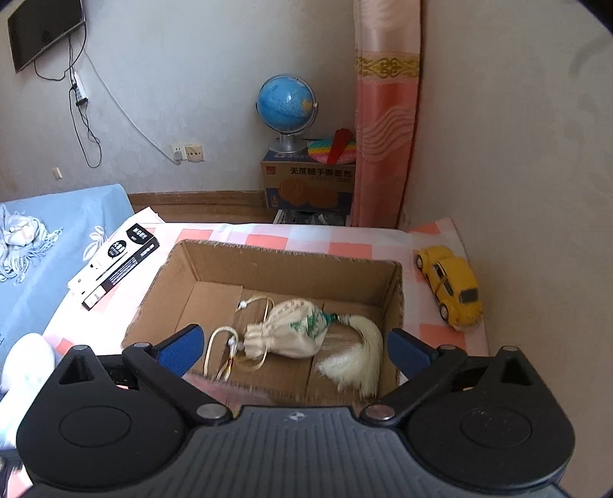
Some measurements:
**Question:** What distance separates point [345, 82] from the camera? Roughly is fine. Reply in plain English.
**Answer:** From the lens, point [345, 82] is about 0.90 metres away.

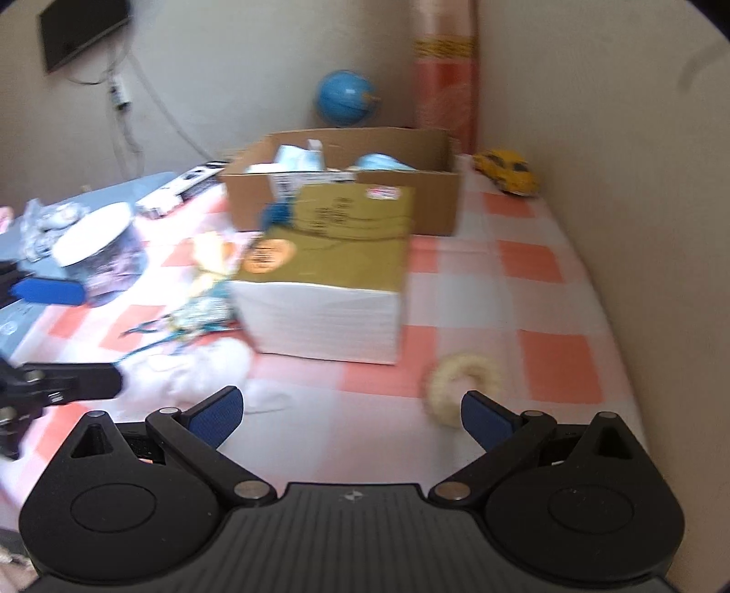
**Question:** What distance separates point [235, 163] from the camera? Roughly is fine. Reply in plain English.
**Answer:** From the lens, point [235, 163] is about 0.31 metres away.

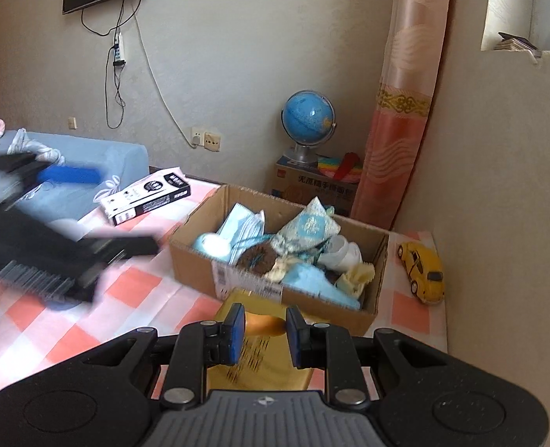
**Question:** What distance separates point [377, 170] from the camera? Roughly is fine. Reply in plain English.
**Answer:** From the lens, point [377, 170] is about 0.80 metres away.

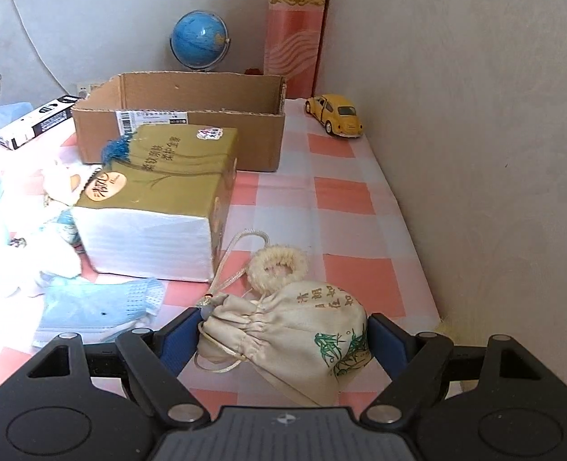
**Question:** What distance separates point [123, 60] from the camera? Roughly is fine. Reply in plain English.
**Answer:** From the lens, point [123, 60] is about 1.15 metres away.

